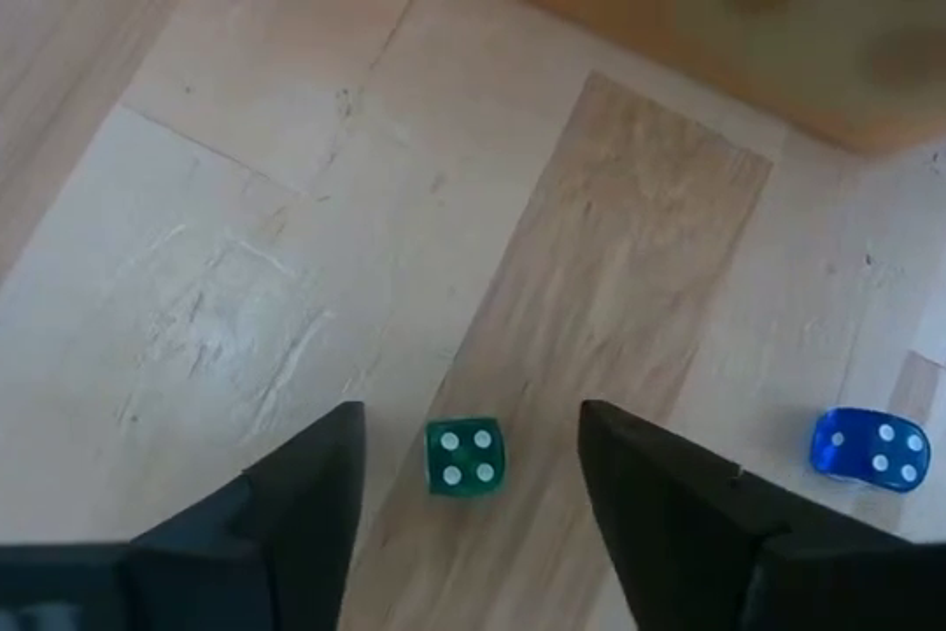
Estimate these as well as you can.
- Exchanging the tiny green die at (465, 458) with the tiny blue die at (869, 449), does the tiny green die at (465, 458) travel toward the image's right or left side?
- right
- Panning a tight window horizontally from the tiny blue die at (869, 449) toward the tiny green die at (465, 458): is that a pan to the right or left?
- left
